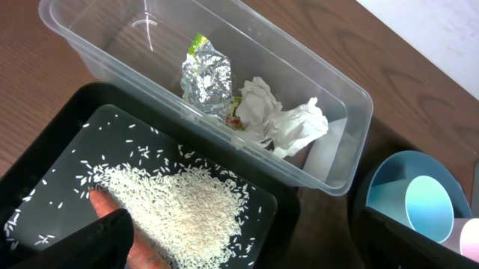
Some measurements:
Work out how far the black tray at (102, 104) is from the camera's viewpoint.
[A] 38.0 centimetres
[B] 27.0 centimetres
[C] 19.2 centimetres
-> B
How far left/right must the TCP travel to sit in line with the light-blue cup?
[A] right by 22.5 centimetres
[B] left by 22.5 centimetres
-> A
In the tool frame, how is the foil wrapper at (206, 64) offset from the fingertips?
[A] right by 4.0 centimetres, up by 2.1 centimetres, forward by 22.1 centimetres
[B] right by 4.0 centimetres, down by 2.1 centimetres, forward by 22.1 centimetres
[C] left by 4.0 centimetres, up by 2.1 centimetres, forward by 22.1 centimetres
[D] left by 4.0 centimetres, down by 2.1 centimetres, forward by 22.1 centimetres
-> C
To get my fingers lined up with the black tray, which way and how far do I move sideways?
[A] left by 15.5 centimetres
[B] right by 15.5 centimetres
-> A
